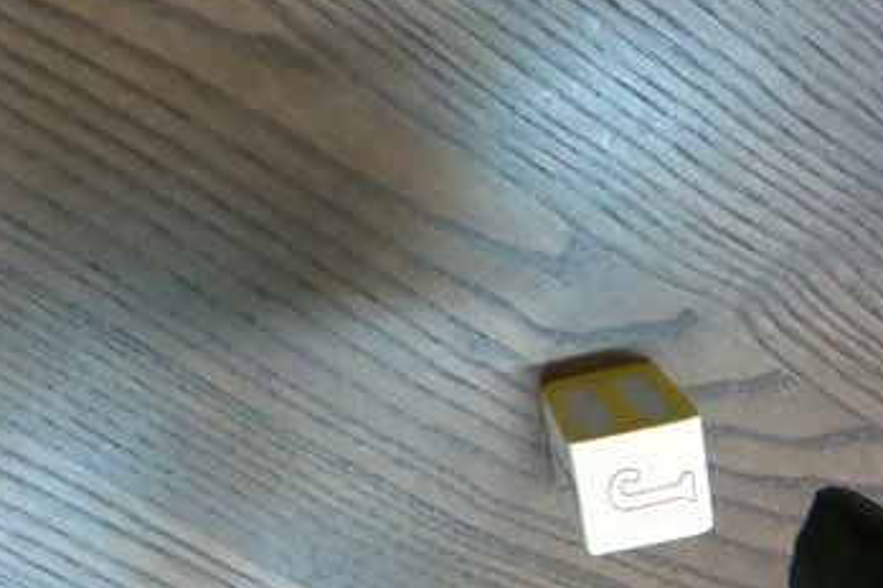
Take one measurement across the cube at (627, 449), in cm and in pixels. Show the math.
True size ≈ 4.1 cm
Endpoints: (611, 367), (647, 544)
Size in the image = √((647 − 611)² + (544 − 367)²) = 181 px
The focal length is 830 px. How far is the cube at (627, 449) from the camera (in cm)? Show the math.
Distance from the camera = focal length × true size / size in the image = 830 × 4.1 / 181 = 18.8 cm
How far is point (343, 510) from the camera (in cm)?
21.9
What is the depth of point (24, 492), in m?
0.22
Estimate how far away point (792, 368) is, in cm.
21.0
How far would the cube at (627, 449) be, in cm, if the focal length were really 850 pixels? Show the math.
Distance from the camera = focal length × true size / size in the image = 850 × 4.1 / 181 = 19.3 cm
